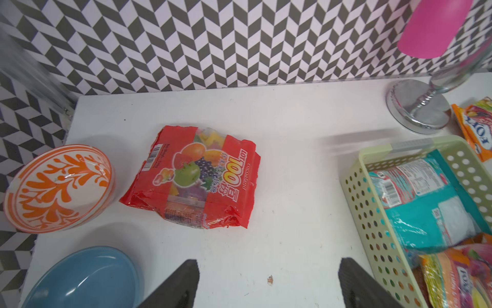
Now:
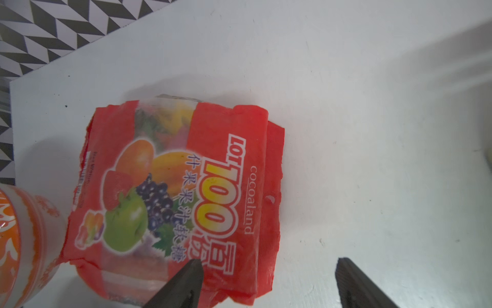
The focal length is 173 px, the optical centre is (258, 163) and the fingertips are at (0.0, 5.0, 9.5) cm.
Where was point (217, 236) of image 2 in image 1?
[232, 185]
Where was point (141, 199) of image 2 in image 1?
[197, 166]
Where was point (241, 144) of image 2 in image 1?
[245, 153]
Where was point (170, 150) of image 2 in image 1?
[213, 149]
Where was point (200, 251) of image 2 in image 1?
[223, 189]
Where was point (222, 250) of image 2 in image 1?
[233, 191]
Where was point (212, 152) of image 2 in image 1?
[233, 153]
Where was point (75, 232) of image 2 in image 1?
[153, 177]
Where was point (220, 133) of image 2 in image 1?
[236, 147]
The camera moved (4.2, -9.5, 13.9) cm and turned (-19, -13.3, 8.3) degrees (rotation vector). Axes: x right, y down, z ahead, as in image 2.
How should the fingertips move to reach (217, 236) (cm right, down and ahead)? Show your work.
Same point in image 1: (232, 185)
Lens distortion: small
Corrected for the turn = (232, 185) rotated by (19, 13.3, -8.3) degrees = (272, 128)
Disparity in y = 128 − 236 = -108 px
Pixels from centre = 128 − 163 = -35 px
Depth = (focal length × move down − pixels from centre × move ahead) ÷ disparity = (173 × (-9.5) − (-35) × 13.9) ÷ (-108) = (-1643.5 − (-486.5)) ÷ (-108) = -1157 ÷ (-108) = 10.7 cm
Right of the camera ≈ -2.6 cm
Down from the camera ≈ 4.2 cm
From the fingertips = (right, down, depth) − fingertips = (-2.6, 4.2, 10.7) − (0.0, 5.0, 9.5) = (-2.6, -0.8, 1.2) cm
Between the fingers? maybe
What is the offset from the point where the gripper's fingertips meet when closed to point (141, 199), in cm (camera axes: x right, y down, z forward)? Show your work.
Same point in image 1: (197, 166)
Lens distortion: small
Corrected for the turn = (197, 166) rotated by (19, 13.3, -8.3) degrees = (235, 114)
Disparity in x = 235 − 141 = 94 px
Pixels from centre = 235 − 258 = -23 px
Depth = (focal length × move right − pixels from centre × move ahead) ÷ disparity = (173 × 4.2 − (-23) × 13.9) ÷ 94 = (726.6 − (-319.7)) ÷ 94 = 1046.3 ÷ 94 = 11.1 cm
Right of the camera = (x − centre x) × depth ÷ focal length = (141 − 258) × 11.1 ÷ 173 = -7.5 cm
Down from the camera = (y − centre y) × depth ÷ focal length = (199 − 163) × 11.1 ÷ 173 = 2.3 cm
From the fingertips = (right, down, depth) − fingertips = (-7.5, 2.3, 11.1) − (0.0, 5.0, 9.5) = (-7.5, -2.7, 1.6) cm
Between the fingers? no
